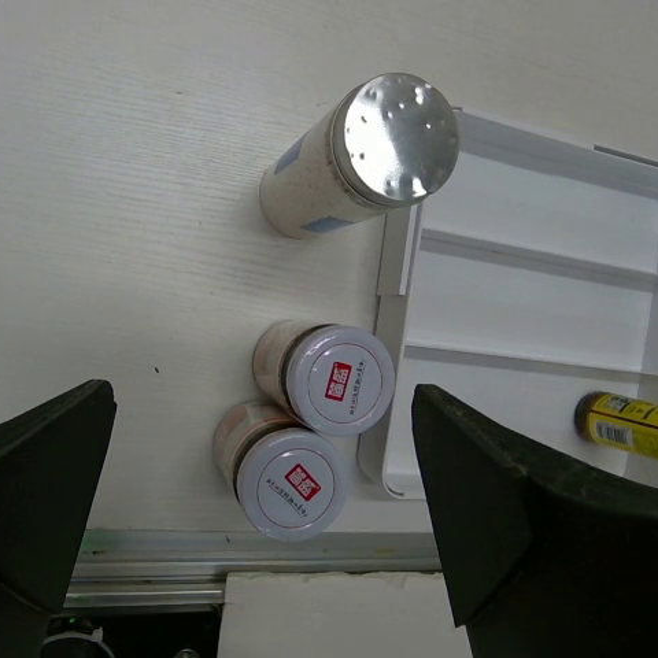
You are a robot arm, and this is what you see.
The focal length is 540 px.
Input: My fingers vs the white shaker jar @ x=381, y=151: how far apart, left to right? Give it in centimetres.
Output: 4.9 centimetres to the right or so.
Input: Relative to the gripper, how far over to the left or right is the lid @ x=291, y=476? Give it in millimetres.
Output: About 12 millimetres to the right, I think.
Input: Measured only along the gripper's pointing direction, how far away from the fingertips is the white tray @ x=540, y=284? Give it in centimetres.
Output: 22.6 centimetres in the pointing direction.
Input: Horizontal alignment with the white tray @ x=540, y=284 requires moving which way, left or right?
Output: Right, I think.
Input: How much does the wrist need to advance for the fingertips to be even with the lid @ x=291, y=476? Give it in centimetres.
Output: Still 4.3 centimetres.
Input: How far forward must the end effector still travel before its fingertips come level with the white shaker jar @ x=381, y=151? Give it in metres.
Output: The white shaker jar @ x=381, y=151: 0.128 metres.
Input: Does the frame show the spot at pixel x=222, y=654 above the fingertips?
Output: No.
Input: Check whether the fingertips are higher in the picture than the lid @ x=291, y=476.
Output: Yes.
